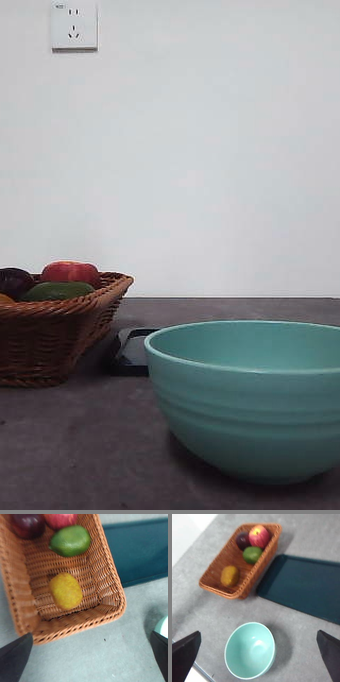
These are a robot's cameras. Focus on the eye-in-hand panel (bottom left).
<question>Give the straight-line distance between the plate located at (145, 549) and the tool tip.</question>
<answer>357 millimeters.</answer>
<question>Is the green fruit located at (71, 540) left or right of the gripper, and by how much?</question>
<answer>41 millimeters left.</answer>
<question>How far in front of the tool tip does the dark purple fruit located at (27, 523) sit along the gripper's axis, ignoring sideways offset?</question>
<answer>209 millimeters.</answer>
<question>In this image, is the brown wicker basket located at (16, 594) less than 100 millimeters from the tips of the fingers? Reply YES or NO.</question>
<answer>NO.</answer>
